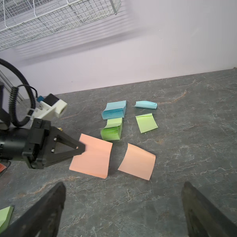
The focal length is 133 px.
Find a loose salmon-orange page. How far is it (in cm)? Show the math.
Position in the image: (136, 162)
Edge pixels: (124, 157), (153, 167)
Apparent size = √((153 − 124)² + (167 − 157)²) = 31 px
Physical size ≈ 7.3 cm
Distance from the camera = focal length × physical size ÷ apparent size = 133 × 7.3 ÷ 31 = 31.3 cm
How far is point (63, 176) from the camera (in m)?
0.346
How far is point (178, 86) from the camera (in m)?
0.489
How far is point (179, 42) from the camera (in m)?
0.463
